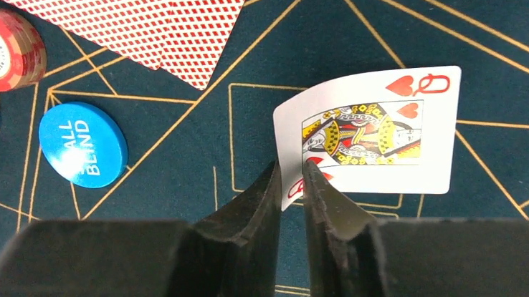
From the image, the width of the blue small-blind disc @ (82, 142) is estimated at 50 millimeters.
